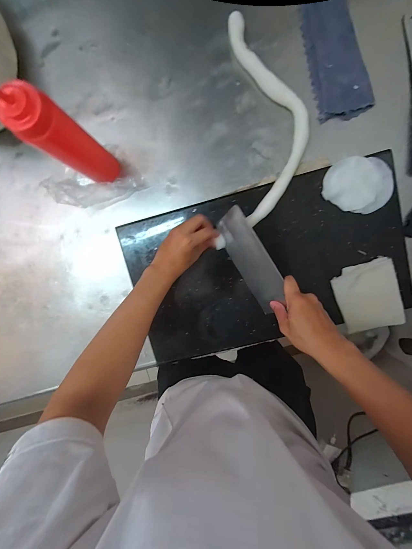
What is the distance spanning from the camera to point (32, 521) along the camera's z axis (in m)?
0.185

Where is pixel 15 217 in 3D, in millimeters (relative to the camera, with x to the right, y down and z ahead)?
(-421, -126, 532)

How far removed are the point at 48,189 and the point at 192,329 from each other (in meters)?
0.401

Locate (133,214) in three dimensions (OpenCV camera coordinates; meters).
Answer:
(-0.157, -0.130, 0.519)

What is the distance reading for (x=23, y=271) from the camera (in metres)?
0.540

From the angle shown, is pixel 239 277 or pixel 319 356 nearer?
pixel 319 356

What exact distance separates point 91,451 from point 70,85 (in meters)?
0.639

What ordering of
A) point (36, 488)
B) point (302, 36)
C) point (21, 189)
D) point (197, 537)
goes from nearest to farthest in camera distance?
point (197, 537), point (36, 488), point (302, 36), point (21, 189)

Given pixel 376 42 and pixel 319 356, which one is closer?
pixel 319 356

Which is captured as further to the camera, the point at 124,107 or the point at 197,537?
the point at 124,107

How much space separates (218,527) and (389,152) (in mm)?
604

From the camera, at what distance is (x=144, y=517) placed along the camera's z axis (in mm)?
171

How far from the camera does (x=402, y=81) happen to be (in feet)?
1.518

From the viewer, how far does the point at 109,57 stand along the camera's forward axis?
493mm

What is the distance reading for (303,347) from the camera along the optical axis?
14.76 inches

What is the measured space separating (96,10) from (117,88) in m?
0.153

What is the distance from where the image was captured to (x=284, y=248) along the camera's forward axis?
48.6 centimetres

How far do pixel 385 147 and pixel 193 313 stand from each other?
1.684 ft

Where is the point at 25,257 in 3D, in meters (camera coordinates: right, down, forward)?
(-0.401, -0.036, 0.534)

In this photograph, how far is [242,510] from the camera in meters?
0.167

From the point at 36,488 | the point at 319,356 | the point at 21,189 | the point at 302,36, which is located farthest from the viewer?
the point at 21,189

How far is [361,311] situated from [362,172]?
10.61 inches

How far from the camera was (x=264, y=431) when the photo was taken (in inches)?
9.38
